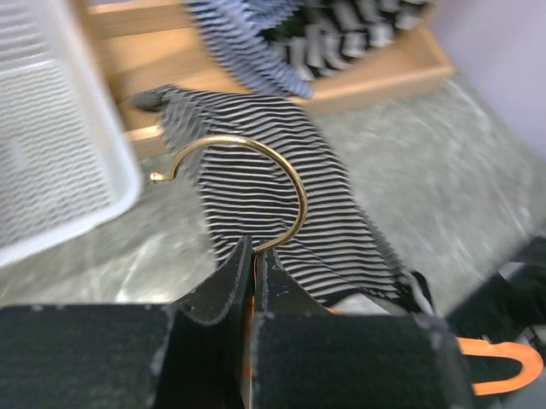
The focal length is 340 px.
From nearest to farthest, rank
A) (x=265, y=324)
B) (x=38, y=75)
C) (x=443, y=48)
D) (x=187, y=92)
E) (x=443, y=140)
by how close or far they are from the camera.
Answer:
1. (x=265, y=324)
2. (x=187, y=92)
3. (x=38, y=75)
4. (x=443, y=140)
5. (x=443, y=48)

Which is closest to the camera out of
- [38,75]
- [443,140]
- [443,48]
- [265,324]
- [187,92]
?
[265,324]

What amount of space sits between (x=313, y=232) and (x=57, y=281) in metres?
0.325

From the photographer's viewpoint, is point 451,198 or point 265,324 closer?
point 265,324

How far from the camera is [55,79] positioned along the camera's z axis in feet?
1.586

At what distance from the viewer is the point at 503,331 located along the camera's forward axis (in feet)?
1.546

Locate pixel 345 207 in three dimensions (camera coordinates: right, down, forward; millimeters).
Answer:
(99, 1, 451)

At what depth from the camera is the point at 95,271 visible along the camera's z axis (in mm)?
415

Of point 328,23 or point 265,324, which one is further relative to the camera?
point 328,23

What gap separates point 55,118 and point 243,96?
26.7 centimetres

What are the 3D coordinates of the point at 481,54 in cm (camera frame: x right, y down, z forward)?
(39.8, -28.8, 62.6)

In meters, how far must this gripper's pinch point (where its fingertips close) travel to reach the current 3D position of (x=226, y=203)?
0.292

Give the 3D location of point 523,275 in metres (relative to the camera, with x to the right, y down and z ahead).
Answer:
(0.376, 0.103, 0.493)

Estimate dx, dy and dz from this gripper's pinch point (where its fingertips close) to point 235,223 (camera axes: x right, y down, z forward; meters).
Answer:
(-0.042, 0.004, 0.283)

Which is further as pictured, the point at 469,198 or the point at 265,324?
the point at 469,198

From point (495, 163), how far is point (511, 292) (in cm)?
23.4

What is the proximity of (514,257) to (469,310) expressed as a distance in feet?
0.430

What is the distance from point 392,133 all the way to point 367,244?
0.758 feet

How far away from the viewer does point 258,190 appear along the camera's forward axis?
0.445m

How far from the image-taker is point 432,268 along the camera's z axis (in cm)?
49.5

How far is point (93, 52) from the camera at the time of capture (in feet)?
1.305

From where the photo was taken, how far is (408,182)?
1.770ft

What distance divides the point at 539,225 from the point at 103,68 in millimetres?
710

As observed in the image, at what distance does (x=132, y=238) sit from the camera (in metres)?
0.436

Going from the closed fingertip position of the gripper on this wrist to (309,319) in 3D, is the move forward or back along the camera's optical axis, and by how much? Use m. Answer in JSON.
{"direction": "back", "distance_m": 0.116}

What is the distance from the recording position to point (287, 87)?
0.472 metres

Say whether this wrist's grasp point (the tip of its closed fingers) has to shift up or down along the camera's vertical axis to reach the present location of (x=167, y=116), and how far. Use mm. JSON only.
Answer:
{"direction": "up", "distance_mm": 135}
